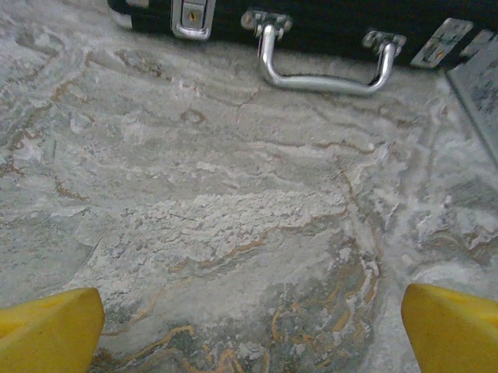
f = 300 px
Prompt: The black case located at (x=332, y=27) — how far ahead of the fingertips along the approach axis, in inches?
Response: 6.8 inches

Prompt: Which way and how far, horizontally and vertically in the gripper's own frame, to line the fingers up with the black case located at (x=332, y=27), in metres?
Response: 0.058 metres right / 0.083 metres up

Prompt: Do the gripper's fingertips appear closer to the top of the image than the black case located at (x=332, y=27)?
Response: no

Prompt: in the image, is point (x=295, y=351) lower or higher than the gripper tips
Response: lower

